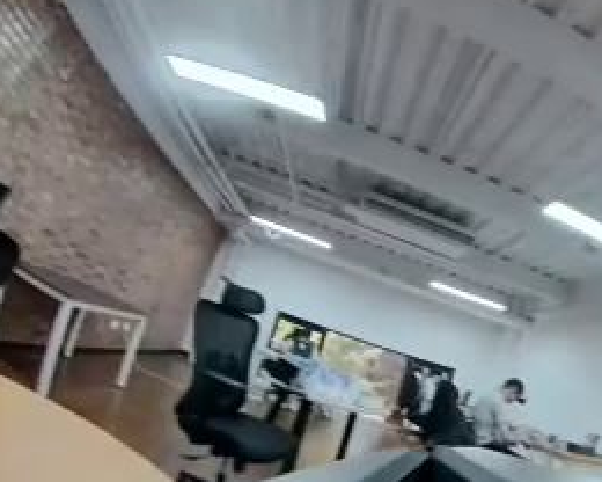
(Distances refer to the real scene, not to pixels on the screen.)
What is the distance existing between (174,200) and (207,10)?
2568 millimetres

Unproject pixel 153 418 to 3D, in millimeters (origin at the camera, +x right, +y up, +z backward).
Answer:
(-1245, -1356, -2733)

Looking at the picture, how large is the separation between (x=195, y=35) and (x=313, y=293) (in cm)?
372.8

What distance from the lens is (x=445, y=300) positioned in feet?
16.55

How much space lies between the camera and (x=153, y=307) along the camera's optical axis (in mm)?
4938

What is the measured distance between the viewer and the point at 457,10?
4.551ft

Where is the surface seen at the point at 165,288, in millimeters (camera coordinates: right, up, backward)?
(-1906, -632, -5120)

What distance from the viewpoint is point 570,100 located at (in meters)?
1.69

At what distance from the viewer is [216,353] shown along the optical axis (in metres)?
1.82

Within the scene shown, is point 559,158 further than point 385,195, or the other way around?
point 385,195

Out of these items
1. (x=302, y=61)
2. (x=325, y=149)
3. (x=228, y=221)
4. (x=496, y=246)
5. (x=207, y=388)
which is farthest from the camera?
(x=228, y=221)

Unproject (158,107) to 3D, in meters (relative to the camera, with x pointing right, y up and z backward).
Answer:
(-1.476, 1.316, -3.627)

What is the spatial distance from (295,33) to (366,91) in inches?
26.63

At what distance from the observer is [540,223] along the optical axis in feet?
8.90

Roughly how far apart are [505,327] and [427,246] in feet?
7.13

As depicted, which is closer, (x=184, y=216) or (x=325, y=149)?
(x=325, y=149)

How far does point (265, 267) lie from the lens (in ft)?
18.62

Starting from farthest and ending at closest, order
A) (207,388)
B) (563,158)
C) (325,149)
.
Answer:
1. (325,149)
2. (563,158)
3. (207,388)

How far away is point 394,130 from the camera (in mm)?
2914

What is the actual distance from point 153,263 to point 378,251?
307.5cm

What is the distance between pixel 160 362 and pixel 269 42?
409.6 cm

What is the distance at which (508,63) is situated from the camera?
1.75 meters

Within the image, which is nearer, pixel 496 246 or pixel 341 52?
pixel 341 52
